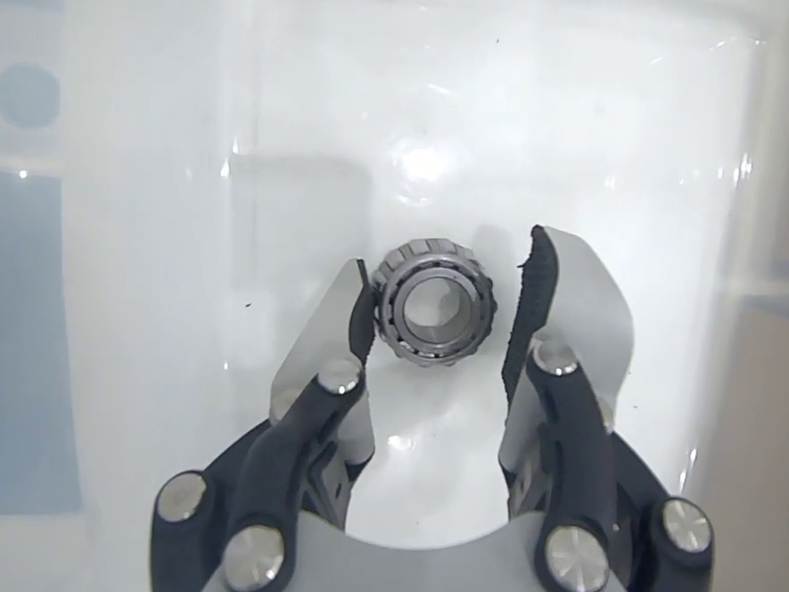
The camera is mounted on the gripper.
Query: Compute the depth of the bearing in camera coordinates.
[A] 2.0 centimeters
[B] 6.9 centimeters
[C] 3.7 centimeters
[D] 13.0 centimeters
Result: D
Query: Grasp planning: width of the bearing?
[A] 3.2 centimeters
[B] 9.3 centimeters
[C] 5.5 centimeters
[D] 15.8 centimeters
Result: A
Query: If I drew a straight line from the tub at pixel (592, 107) to the bearing at pixel (435, 300), how long would it be?
[A] 7.8 centimeters
[B] 4.3 centimeters
Result: A
